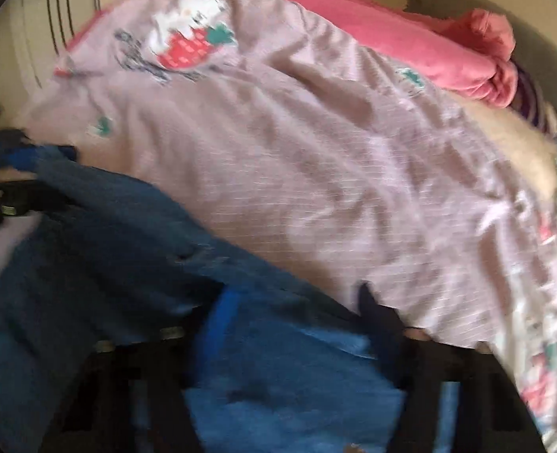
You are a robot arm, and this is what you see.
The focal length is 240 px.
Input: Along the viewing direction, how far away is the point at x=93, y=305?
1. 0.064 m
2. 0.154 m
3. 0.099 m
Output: 3. 0.099 m
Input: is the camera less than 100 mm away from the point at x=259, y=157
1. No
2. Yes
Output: 1. No
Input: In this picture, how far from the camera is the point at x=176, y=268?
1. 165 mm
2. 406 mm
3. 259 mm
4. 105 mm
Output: 4. 105 mm
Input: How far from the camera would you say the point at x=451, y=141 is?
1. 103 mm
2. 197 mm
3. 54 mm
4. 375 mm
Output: 2. 197 mm
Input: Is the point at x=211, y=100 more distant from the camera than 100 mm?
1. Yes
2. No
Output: 1. Yes
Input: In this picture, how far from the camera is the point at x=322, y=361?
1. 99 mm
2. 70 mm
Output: 1. 99 mm
